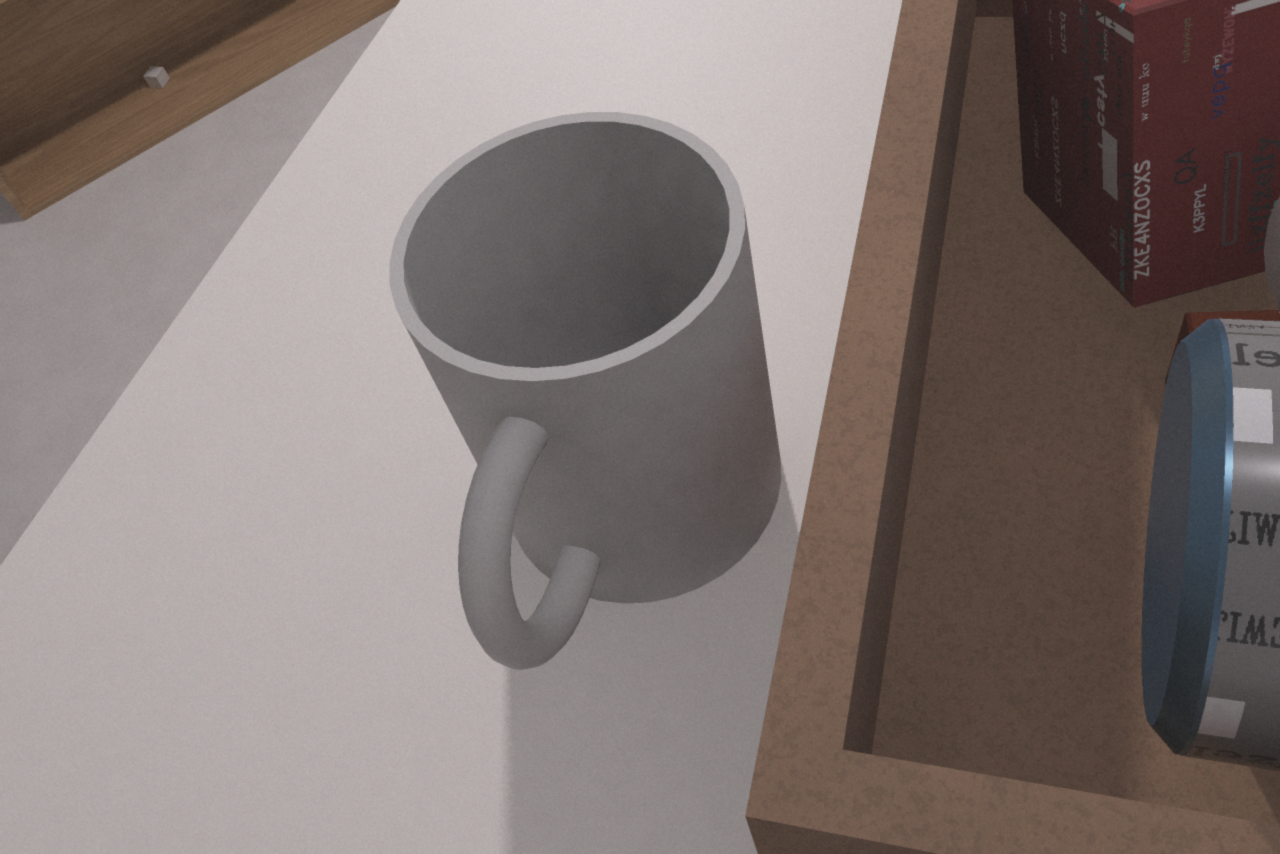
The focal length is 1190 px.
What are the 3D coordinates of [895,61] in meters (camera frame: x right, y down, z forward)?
(0.059, -0.084, 0.274)

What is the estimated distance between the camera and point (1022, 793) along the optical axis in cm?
17.7

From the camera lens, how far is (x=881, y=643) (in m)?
0.251

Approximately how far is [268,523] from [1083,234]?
0.747 ft

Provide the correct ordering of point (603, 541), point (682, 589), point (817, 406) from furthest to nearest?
point (817, 406) > point (682, 589) > point (603, 541)

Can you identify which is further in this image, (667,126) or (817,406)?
(817,406)

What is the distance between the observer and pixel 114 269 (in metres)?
1.540

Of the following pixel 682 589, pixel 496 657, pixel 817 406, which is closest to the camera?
pixel 496 657

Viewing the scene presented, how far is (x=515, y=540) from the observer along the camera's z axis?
0.307 metres

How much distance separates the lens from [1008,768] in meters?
0.250

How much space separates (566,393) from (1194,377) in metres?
0.106

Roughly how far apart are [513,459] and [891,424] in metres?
0.070

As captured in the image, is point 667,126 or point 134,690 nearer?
point 667,126

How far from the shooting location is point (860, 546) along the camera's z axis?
0.205 m

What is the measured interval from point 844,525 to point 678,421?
0.146ft

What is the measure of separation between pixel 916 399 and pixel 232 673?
18.2cm

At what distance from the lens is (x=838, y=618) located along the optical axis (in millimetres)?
198

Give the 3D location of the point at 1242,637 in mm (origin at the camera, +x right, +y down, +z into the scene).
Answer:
(86, 30, 170)

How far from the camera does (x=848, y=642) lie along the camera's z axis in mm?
196

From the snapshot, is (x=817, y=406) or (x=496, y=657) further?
(x=817, y=406)

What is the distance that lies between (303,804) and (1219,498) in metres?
0.207

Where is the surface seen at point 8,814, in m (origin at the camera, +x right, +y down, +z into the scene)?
(-0.152, 0.094, 0.288)

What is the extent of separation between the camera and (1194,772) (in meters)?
0.243
